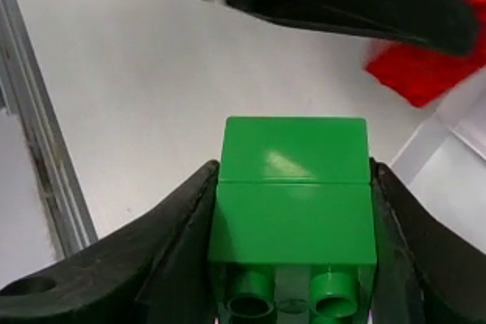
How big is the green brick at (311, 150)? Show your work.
Actual size ≈ 3.2 cm
Edges: (223, 149), (367, 151)
Apparent size = √((367 - 223)² + (151 - 149)²) = 144 px
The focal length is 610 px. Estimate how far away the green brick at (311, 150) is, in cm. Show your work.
Distance from the camera = focal length × actual size / apparent size = 610 × 3.2 / 144 = 13.6 cm
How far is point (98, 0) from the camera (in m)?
0.490
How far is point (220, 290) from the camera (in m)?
0.123
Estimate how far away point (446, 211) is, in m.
0.315
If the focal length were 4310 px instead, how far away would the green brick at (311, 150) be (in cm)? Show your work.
Distance from the camera = focal length × actual size / apparent size = 4310 × 3.2 / 144 = 95.8 cm
